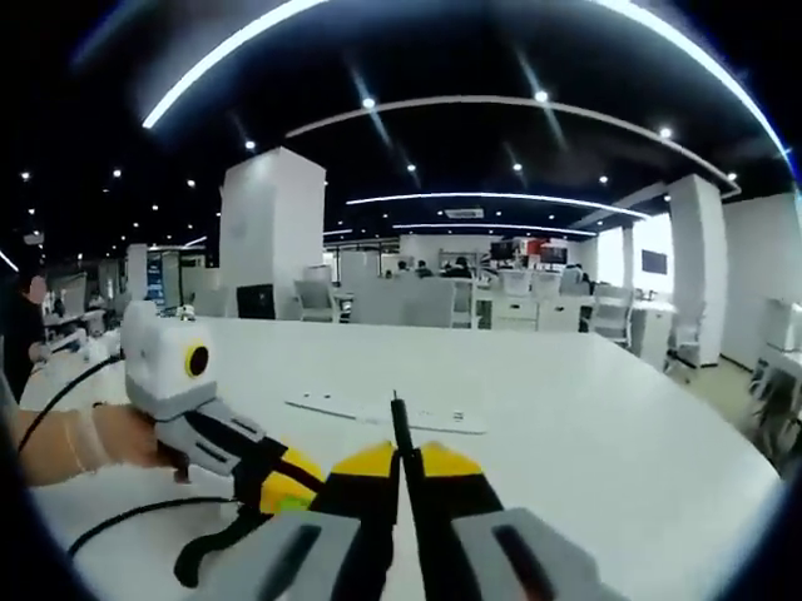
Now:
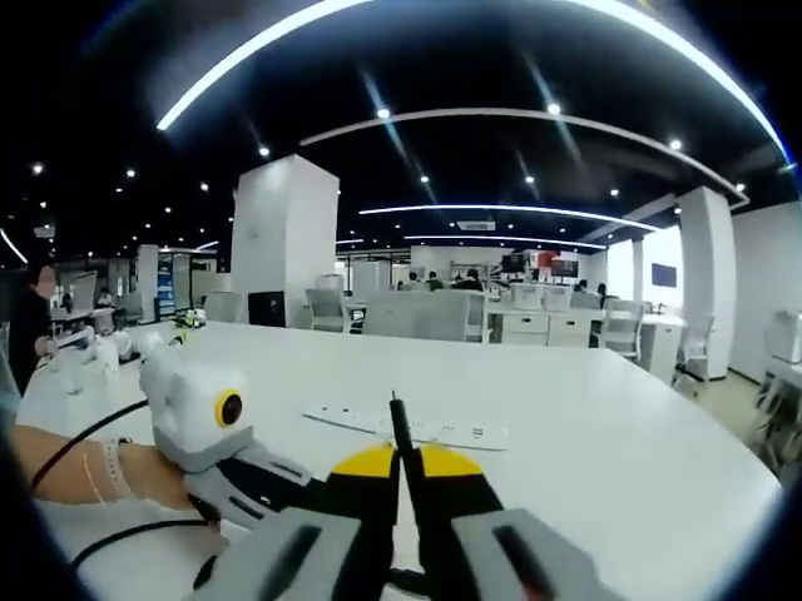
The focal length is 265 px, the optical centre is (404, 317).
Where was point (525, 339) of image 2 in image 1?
[514, 325]
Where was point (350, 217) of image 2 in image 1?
[337, 207]
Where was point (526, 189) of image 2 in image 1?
[514, 177]
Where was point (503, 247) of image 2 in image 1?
[492, 234]
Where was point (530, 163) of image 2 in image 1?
[518, 151]
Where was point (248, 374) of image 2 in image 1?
[235, 366]
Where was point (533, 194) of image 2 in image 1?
[521, 182]
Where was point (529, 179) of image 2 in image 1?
[517, 167]
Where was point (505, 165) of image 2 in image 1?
[493, 153]
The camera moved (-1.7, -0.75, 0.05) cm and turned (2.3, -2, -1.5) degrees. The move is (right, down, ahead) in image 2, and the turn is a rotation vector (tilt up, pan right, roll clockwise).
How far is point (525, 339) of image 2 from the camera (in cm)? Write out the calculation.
Match in image 1: (514, 325)
Lens distortion: too large to triangulate
Estimated depth ≈ 207.2 cm
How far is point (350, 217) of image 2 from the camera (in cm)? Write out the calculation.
Match in image 1: (337, 207)
Lens distortion: too large to triangulate
Estimated depth ≈ 515.2 cm
